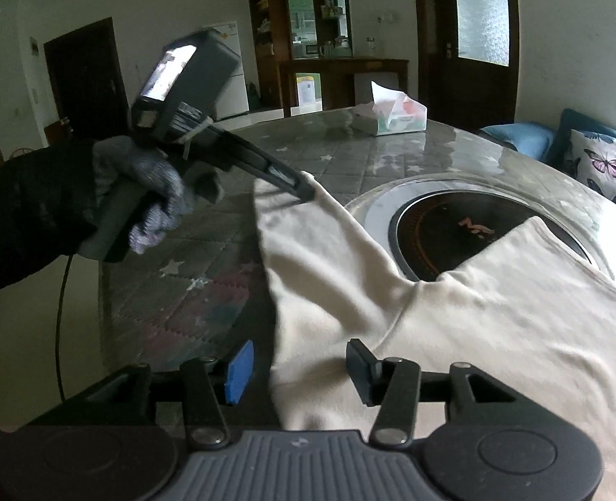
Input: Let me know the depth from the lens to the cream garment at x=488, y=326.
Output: 19 centimetres
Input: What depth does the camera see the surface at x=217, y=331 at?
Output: 20 centimetres
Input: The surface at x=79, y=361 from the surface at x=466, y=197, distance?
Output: 44 centimetres
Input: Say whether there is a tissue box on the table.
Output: Yes, there is.
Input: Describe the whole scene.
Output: A piece of cream fabric lies across a table with a shiny, star-patterned cover and a round dark panel set into it. A gloved hand on the left holds a black gripper at one corner of the fabric, and black gripper parts fill the bottom edge of the view. Behind the table are a tissue box, blue seating with a cushion, and dark wooden doors.
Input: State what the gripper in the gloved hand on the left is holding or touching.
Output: It is at a corner of the cream fabric.
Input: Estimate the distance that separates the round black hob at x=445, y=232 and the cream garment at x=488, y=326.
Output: 13 centimetres
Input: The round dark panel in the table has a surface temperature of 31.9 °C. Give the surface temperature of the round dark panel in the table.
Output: The surface temperature of the round dark panel is 31.9 °C.
